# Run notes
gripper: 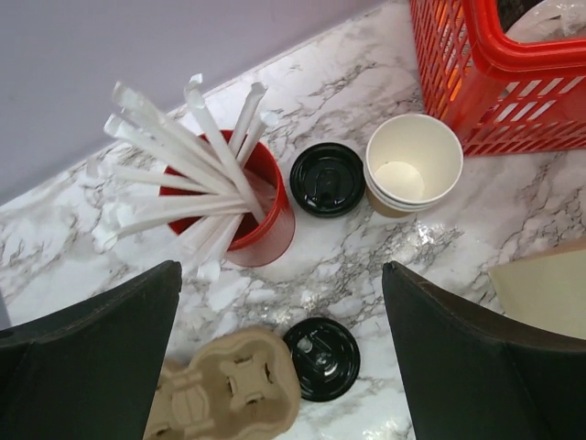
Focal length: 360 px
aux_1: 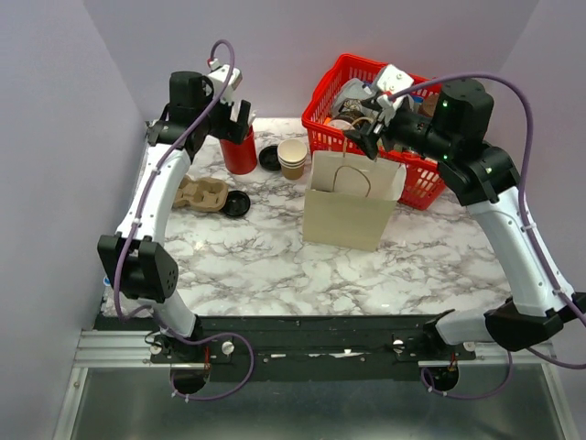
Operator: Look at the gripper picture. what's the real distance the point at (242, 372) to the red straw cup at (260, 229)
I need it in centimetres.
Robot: 19.1 cm.
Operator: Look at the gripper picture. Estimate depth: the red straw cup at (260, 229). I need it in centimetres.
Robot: 29.7 cm.
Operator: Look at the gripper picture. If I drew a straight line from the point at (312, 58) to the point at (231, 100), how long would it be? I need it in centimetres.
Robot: 12.7 cm.
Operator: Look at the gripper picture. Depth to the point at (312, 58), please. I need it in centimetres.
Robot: 49.8 cm.
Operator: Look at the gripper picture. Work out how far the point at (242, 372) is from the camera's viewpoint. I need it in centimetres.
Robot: 39.7 cm.
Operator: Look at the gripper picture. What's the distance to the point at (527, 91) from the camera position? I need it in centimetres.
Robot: 27.3 cm.
